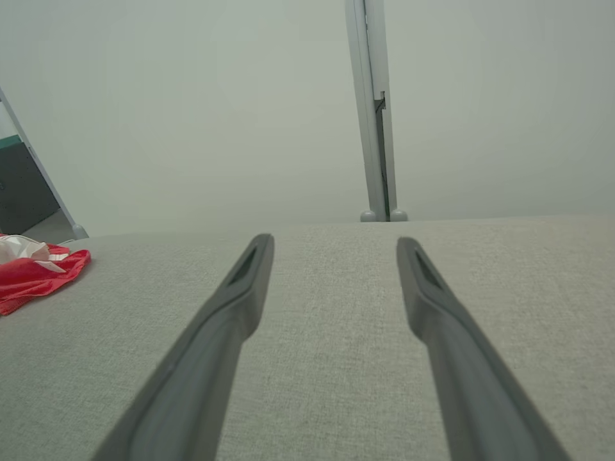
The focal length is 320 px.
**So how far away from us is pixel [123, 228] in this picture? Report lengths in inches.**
Around 40.4 in.

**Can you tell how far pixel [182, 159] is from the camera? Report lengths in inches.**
Around 32.1 in.

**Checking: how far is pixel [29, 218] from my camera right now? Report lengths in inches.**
Around 76.4 in.

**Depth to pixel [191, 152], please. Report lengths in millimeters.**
Around 797 mm.

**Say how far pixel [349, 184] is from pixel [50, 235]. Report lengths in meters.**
Around 1.784 m.

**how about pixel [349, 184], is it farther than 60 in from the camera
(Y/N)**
N.

